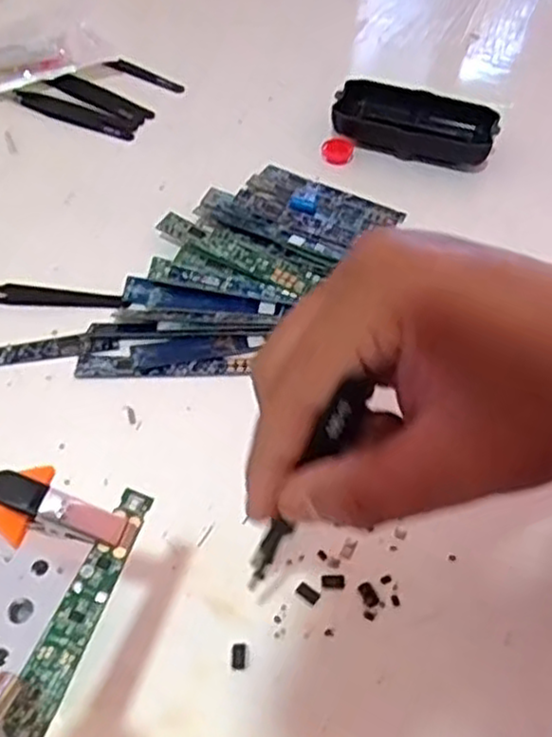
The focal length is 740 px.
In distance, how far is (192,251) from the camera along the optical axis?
1.432ft

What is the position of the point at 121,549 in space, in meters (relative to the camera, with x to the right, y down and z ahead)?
(-0.047, 0.056, 0.231)

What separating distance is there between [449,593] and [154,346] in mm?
193

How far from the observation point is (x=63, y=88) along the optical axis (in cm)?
54.8

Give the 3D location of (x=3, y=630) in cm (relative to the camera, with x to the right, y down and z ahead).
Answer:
(-10.6, 10.1, 29.2)

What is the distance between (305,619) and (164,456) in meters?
0.105

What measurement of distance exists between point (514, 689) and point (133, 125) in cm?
42.3

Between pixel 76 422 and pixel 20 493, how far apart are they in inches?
5.93

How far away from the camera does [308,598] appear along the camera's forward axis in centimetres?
32.1

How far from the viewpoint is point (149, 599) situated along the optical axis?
320 mm

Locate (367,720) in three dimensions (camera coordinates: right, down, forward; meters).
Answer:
(0.036, 0.138, 0.294)

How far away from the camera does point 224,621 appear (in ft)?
1.034

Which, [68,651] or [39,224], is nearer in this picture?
[68,651]

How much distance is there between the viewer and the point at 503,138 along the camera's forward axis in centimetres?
77.2

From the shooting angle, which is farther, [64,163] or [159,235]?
[64,163]

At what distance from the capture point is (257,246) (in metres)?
0.440

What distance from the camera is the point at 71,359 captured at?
397 millimetres

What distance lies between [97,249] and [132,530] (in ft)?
0.808

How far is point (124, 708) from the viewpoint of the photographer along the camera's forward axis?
0.296 meters

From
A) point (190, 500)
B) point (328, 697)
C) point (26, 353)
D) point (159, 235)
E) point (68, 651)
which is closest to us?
point (68, 651)

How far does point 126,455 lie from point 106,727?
121mm

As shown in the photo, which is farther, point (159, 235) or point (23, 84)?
point (23, 84)

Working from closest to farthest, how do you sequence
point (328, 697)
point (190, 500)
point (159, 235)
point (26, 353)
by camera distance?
point (328, 697)
point (190, 500)
point (26, 353)
point (159, 235)
